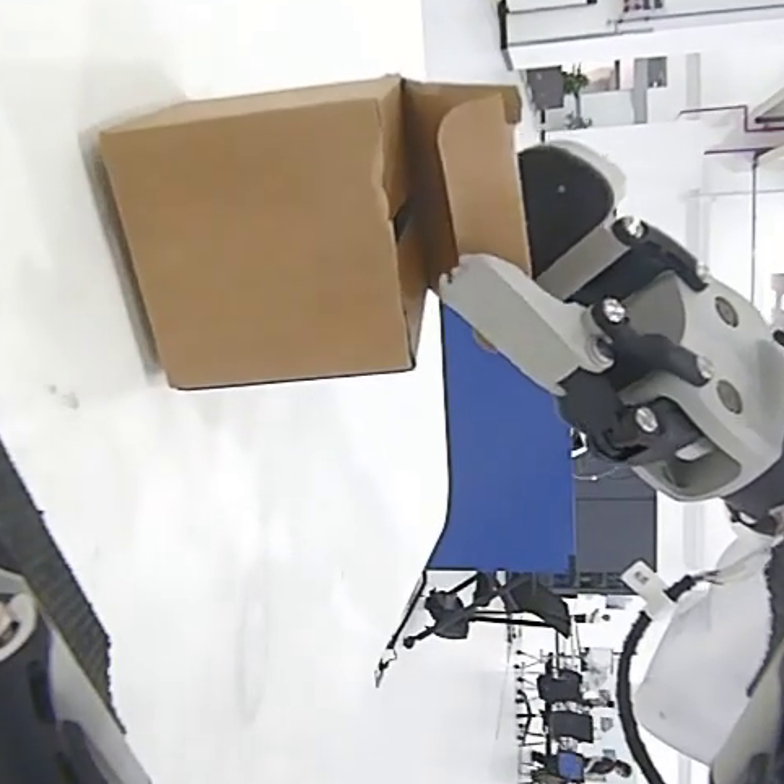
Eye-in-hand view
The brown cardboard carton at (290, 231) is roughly 11.8 cm across.
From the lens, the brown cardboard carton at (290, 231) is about 22.8 cm away.
